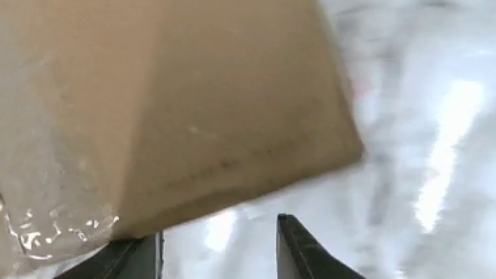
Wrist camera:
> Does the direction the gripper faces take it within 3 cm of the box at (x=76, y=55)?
no
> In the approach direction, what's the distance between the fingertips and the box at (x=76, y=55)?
approximately 8 mm
